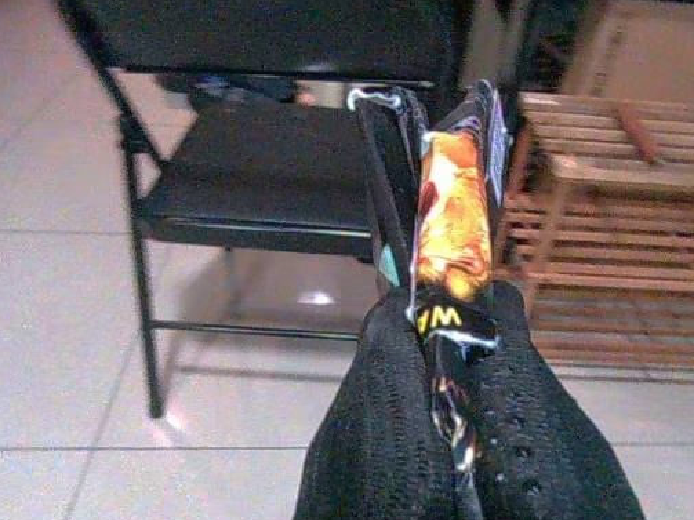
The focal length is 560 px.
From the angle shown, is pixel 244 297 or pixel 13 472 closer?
pixel 13 472

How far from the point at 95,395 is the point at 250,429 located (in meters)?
0.265

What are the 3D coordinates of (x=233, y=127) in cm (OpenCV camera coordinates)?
(-17.8, -21.0, 91.1)

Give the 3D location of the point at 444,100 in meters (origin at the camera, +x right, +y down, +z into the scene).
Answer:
(0.115, -0.187, 0.652)

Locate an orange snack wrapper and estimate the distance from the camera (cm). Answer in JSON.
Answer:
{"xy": [451, 220], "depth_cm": 7.6}

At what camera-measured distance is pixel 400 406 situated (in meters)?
0.063

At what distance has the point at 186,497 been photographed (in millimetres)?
818

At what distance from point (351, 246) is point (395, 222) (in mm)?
633

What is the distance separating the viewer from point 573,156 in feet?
2.421

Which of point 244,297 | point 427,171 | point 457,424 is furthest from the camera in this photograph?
point 244,297

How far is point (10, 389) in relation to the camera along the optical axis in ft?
3.107

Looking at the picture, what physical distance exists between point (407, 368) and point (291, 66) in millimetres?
637

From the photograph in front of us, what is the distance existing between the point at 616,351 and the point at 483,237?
989 mm

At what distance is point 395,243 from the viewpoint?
10.1 cm

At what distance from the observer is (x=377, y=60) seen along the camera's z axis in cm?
63.0

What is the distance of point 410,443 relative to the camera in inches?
2.34

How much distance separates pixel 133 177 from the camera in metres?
0.763
